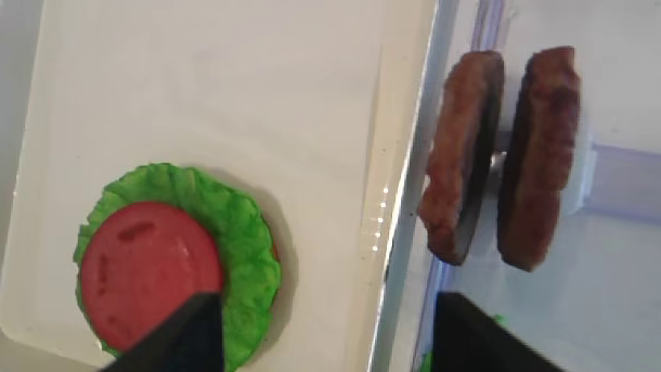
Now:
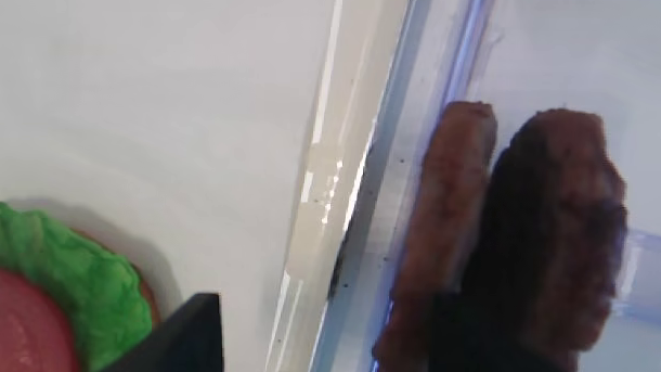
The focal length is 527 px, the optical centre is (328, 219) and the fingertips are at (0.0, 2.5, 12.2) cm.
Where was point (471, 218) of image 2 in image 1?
[473, 112]
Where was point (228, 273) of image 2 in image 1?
[322, 208]
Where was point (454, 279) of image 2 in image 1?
[464, 151]
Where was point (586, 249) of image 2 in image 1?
[552, 118]
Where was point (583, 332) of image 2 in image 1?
[557, 174]
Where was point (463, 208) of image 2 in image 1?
[467, 106]
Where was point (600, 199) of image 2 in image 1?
[559, 86]
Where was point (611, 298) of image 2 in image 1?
[572, 149]
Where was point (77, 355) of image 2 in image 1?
[221, 265]
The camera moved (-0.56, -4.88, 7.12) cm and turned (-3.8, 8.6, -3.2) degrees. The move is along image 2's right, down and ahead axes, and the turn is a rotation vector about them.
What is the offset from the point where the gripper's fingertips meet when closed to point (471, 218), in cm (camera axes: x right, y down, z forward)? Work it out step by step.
Match in image 1: (473, 112)
Lens distortion: small
Without the rotation = (473, 112) rotated by (3.8, -8.6, 3.2) degrees = (399, 85)
Disparity in y = 85 - 218 = -133 px
Pixels from centre = 85 - 219 = -134 px
Depth = (focal length · move down - pixels from centre · move ahead) / disparity = (527 · (-4.88) - (-134) · 7.12) / (-133) = (-2571.76 - (-954.08)) / (-133) = -1617.68 / (-133) = 12.2 cm
Right of the camera = (x - centre x) · depth / focal length = (471 - 328) · 12.2 / 527 = 3.3 cm
Down from the camera = (y - centre y) · depth / focal length = (218 - 219) · 12.2 / 527 = 0.0 cm
From the fingertips = (right, down, depth) - fingertips = (3.3, 0.0, 12.2) - (0.0, 2.5, 12.2) = (3.3, -2.5, 0.0) cm
Between the fingers? no
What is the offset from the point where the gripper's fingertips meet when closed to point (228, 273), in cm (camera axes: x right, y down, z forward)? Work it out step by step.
Match in image 1: (322, 208)
Lens distortion: small
Without the rotation = (322, 208) rotated by (3.8, -8.6, 3.2) degrees = (244, 170)
Disparity in y = 170 - 273 = -103 px
Pixels from centre = 170 - 219 = -49 px
Depth = (focal length · move down - pixels from centre · move ahead) / disparity = (527 · (-4.88) - (-49) · 7.12) / (-103) = (-2571.76 - (-348.88)) / (-103) = -2222.88 / (-103) = 21.6 cm
Right of the camera = (x - centre x) · depth / focal length = (228 - 328) · 21.6 / 527 = -4.1 cm
Down from the camera = (y - centre y) · depth / focal length = (273 - 219) · 21.6 / 527 = 2.2 cm
From the fingertips = (right, down, depth) - fingertips = (-4.1, 2.2, 21.6) - (0.0, 2.5, 12.2) = (-4.1, -0.3, 9.4) cm
Between the fingers? no
